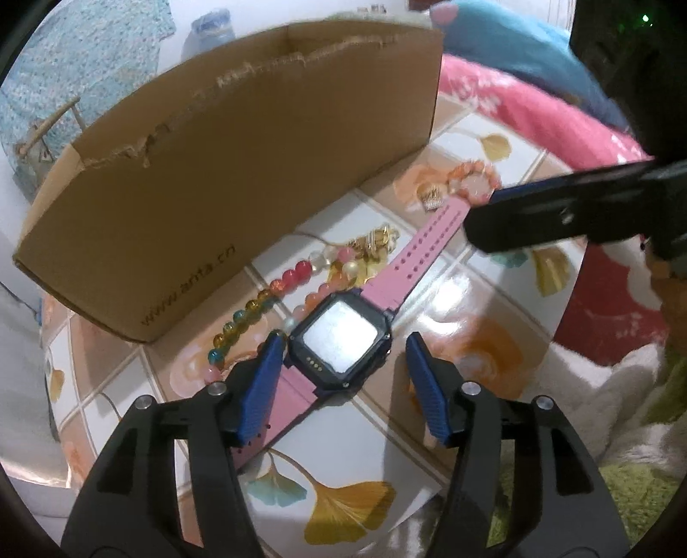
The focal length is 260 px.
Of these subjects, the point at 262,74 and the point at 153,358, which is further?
the point at 153,358

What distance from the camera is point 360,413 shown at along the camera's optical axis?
0.371 feet

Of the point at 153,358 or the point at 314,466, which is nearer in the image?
the point at 314,466

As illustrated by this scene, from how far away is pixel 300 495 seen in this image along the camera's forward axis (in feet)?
0.301

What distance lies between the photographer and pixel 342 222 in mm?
175

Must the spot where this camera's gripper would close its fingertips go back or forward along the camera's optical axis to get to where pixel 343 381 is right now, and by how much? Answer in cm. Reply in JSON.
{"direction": "back", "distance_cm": 2.1}

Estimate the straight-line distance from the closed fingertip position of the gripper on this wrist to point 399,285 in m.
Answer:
0.043

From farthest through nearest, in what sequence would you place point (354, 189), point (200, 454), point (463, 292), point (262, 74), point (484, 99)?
1. point (484, 99)
2. point (354, 189)
3. point (463, 292)
4. point (262, 74)
5. point (200, 454)

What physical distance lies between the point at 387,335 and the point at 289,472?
84 millimetres

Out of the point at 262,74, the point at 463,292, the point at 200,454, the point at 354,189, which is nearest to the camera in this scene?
the point at 200,454

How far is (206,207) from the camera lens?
0.113m

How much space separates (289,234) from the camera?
17.3cm

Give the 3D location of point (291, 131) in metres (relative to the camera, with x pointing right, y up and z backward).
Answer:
(-0.027, 0.072, -0.119)

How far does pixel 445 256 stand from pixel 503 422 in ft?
0.361

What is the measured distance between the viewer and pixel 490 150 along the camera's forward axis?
210 millimetres

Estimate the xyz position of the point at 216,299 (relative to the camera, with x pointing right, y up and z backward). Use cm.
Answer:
(-8.2, -1.6, -15.2)

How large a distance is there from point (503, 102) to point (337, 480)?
43.0 centimetres

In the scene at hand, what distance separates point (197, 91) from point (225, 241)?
0.225 meters

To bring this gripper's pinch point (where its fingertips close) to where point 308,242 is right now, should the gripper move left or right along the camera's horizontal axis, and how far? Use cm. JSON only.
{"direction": "left", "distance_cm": 2.3}

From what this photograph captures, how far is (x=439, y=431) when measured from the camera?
66 millimetres

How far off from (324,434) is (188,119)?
15.0cm

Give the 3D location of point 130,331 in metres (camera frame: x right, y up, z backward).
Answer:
(-0.128, -0.035, -0.115)

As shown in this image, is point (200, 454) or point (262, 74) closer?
point (200, 454)

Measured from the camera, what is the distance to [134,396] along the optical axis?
0.383 feet

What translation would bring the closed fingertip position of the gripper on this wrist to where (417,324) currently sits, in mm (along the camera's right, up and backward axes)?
(38, 7, -4)

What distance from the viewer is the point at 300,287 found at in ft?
0.501

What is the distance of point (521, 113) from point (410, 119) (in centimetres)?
21.4
